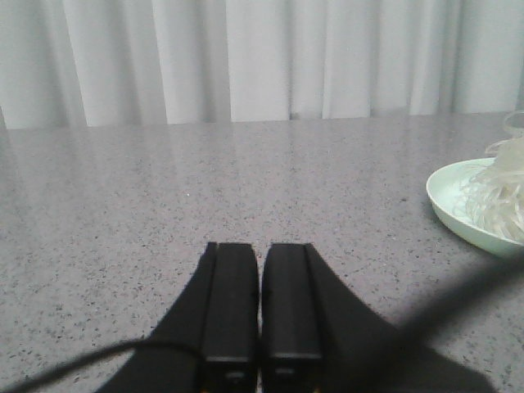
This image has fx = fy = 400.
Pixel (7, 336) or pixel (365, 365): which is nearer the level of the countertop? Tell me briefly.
The one that's lower is pixel (7, 336).
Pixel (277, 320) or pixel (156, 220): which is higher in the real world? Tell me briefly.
The one that's higher is pixel (277, 320).
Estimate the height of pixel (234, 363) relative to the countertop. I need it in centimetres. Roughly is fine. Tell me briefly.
Relative to the countertop, the height of pixel (234, 363) is 11cm.
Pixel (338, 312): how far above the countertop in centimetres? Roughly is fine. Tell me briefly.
Pixel (338, 312) is 11cm above the countertop.
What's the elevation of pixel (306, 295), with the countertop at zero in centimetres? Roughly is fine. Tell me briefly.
Pixel (306, 295) is 10cm above the countertop.
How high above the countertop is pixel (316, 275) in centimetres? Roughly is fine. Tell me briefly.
Pixel (316, 275) is 11cm above the countertop.
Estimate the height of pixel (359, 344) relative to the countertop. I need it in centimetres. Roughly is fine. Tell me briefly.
Measured up from the countertop, pixel (359, 344) is at 11cm.
